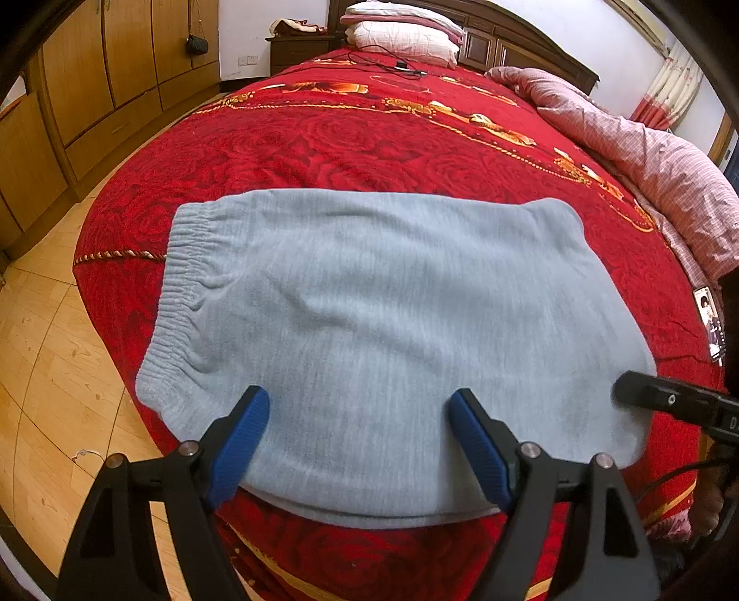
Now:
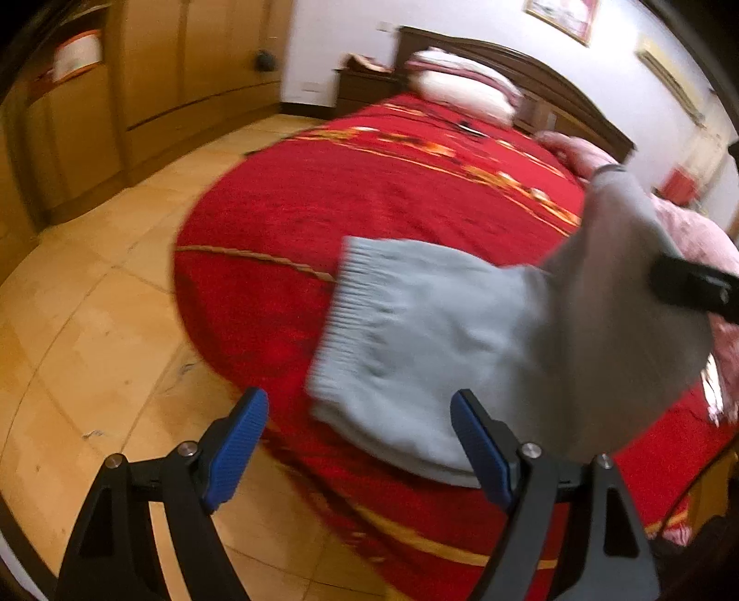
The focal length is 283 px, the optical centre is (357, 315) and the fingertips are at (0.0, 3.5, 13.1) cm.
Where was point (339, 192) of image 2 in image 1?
[205, 158]
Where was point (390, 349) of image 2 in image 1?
[210, 336]
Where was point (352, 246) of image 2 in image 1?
[179, 215]
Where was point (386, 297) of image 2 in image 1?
[213, 269]
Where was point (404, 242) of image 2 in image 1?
[245, 194]
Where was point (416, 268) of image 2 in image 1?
[258, 224]
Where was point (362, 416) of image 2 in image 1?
[177, 426]
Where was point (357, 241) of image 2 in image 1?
[187, 207]
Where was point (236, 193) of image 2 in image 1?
[114, 191]
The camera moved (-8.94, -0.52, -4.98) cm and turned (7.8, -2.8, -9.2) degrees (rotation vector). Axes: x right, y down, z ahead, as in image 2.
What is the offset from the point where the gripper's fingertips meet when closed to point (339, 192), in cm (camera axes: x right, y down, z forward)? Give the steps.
In image 1: (205, 158)
Lens distortion: too large to triangulate
Estimated depth ≈ 28.2 cm
Right of the camera ≈ -1.8 cm
Down from the camera ≈ -13.1 cm
From the fingertips = (right, down, depth) − fingertips = (-1.8, -13.1, 28.2) − (0.0, 3.5, 13.1) = (-1.8, -16.6, 15.1) cm
Would closing now pinch that exact spot? no
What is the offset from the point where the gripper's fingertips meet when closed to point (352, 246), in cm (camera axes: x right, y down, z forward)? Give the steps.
In image 1: (179, 215)
Lens distortion: too large to triangulate
Estimated depth ≈ 20.1 cm
Right of the camera = (x − centre x) × depth ÷ focal length = (352 − 357) × 20.1 ÷ 283 = -0.4 cm
Down from the camera = (y − centre y) × depth ÷ focal length = (246 − 315) × 20.1 ÷ 283 = -4.9 cm
From the fingertips = (right, down, depth) − fingertips = (-0.4, -4.9, 20.1) − (0.0, 3.5, 13.1) = (-0.4, -8.4, 7.0) cm
Would closing now pinch that exact spot? no
